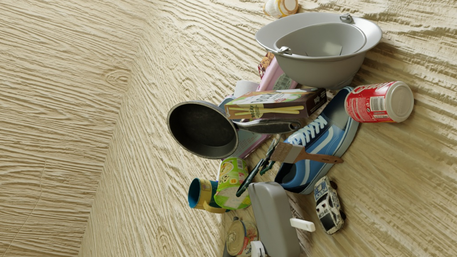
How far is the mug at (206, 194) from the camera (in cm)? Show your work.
Edge pixels: (193, 180), (226, 211)
Actual size across the view ≈ 12.3 cm
Apparent size = √((226 - 193)² + (211 - 180)²) = 45 px
Focal length ≈ 410 px
Distance from the camera = focal length · actual size / apparent size = 410 · 12.3 / 45 = 112.1 cm
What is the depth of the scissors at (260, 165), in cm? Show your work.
Edge pixels: (280, 136), (237, 196)
Actual size across the view ≈ 16.6 cm
Apparent size = √((280 - 237)² + (196 - 136)²) = 74 px
Distance from the camera = focal length · actual size / apparent size = 410 · 16.6 / 74 = 92.0 cm
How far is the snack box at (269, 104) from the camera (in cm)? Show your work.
Edge pixels: (224, 106), (326, 102)
Actual size across the view ≈ 21.1 cm
Apparent size = √((326 - 224)² + (106 - 102)²) = 102 px
Distance from the camera = focal length · actual size / apparent size = 410 · 21.1 / 102 = 84.8 cm
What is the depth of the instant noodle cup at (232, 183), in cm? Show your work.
Edge pixels: (232, 157), (232, 209)
Actual size across the view ≈ 13.3 cm
Apparent size = 209 - 157 = 52 px
Distance from the camera = focal length · actual size / apparent size = 410 · 13.3 / 52 = 104.9 cm
